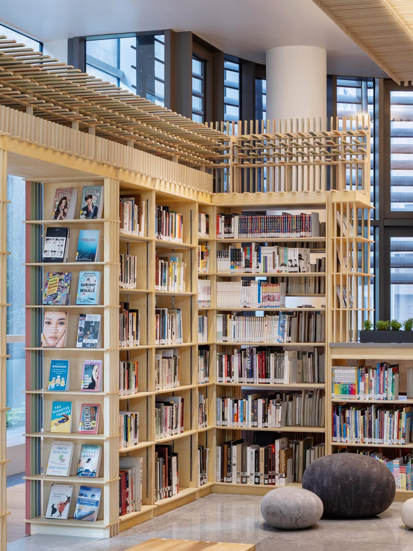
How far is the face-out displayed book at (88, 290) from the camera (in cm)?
798.0
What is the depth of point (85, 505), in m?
7.930
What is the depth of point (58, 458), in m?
7.980
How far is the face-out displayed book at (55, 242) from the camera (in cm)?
801.6
